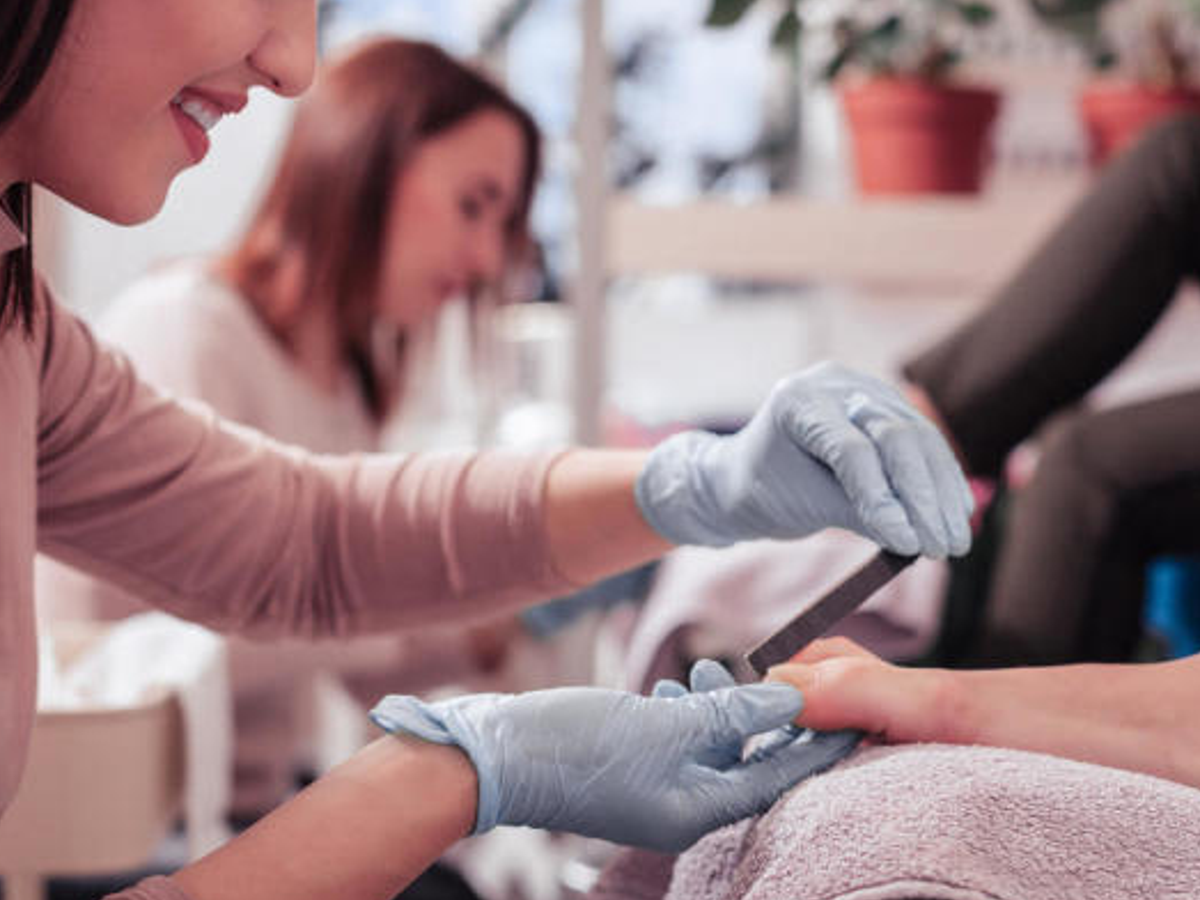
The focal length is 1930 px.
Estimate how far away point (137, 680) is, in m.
1.313
